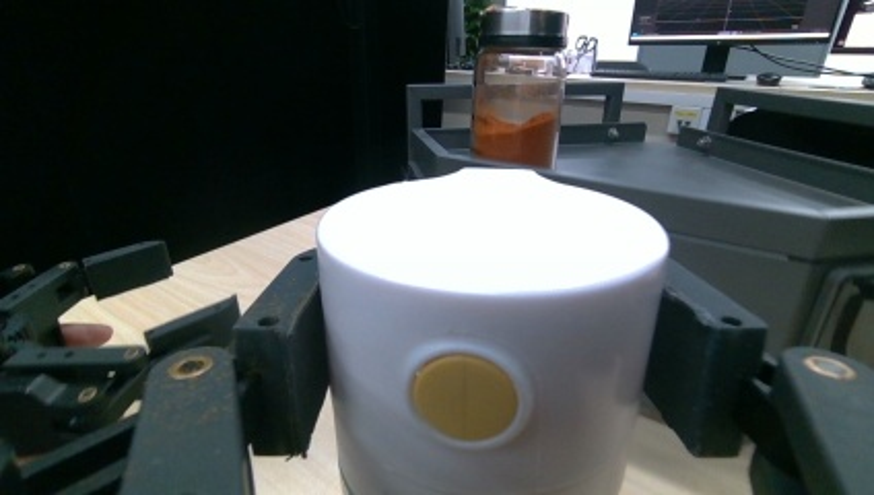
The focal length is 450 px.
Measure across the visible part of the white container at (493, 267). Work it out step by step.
Actual span: about 5.5 cm
Edge pixels: (328, 332), (650, 332)
Span in the image = 650 - 328 = 322 px
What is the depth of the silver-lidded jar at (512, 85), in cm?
27.3
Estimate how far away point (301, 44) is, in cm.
145.0
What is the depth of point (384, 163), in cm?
171.2
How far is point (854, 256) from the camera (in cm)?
22.9
